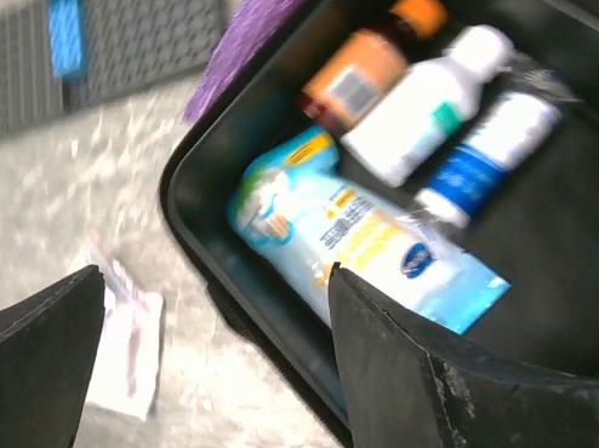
Based on the photo, which is closer to the gripper's fingertips: the white plastic bottle or the orange cap @ x=422, y=12?
(A) the white plastic bottle
(B) the orange cap
Answer:
A
Estimate from the photo: is the blue label within 10 centimeters of the gripper's fingertips in a straight line?
(A) No
(B) Yes
Answer:
A
